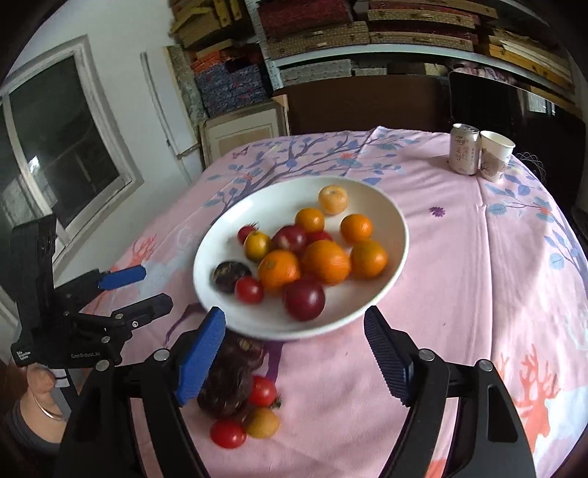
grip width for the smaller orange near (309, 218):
35 millimetres.
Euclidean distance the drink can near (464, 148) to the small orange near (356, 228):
291 millimetres.
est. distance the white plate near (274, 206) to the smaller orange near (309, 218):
98 millimetres.
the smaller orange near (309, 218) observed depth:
262 millimetres.
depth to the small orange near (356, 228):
235 millimetres.
